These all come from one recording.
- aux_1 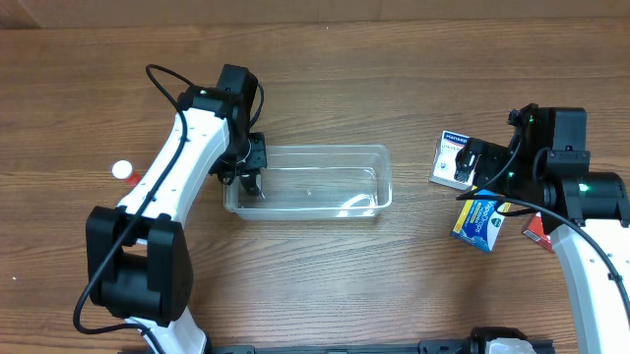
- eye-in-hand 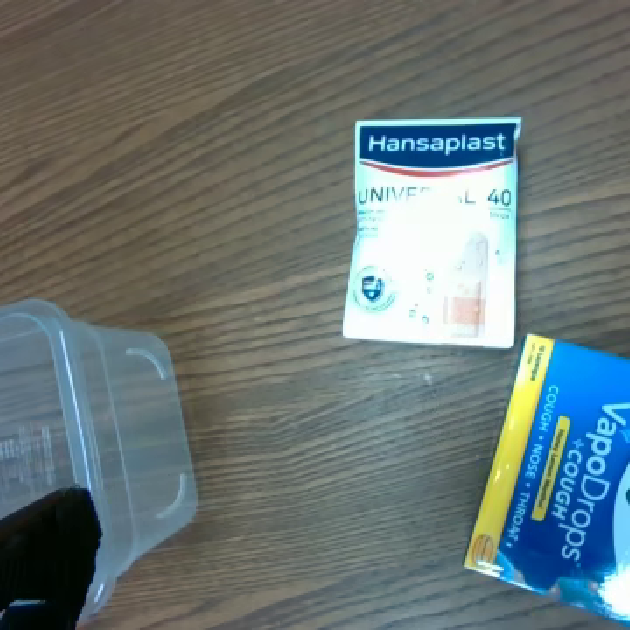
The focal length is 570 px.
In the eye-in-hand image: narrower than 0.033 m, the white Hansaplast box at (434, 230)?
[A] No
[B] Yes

A

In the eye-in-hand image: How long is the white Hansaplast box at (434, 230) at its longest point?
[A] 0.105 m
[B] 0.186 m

A

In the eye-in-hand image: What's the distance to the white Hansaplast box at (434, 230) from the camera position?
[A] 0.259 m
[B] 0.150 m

A

